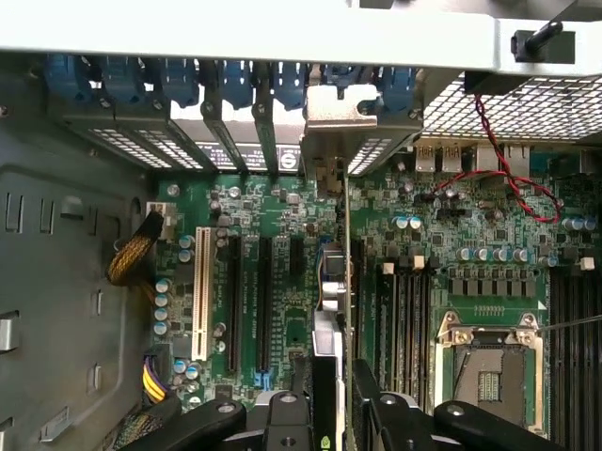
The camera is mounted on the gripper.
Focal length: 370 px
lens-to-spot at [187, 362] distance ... 0.245 metres
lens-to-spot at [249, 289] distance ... 0.251 metres
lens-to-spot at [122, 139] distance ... 0.173 metres
